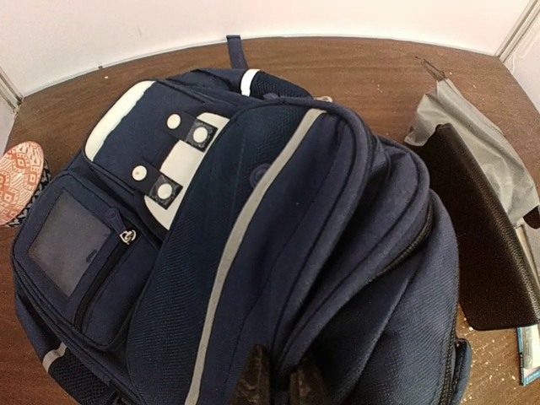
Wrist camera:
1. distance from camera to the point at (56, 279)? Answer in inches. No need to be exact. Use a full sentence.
The camera sees the point at (56, 279) at a depth of 8 inches.
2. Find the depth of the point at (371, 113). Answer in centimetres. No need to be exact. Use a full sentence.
Along the camera's viewing axis, the point at (371, 113) is 38 centimetres out.
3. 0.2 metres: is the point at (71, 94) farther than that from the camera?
yes
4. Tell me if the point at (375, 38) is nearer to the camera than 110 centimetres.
yes
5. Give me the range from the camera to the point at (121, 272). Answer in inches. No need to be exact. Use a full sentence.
The camera sees the point at (121, 272) at a depth of 8 inches.
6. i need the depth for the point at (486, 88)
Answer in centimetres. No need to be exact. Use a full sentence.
The depth of the point at (486, 88) is 45 centimetres.
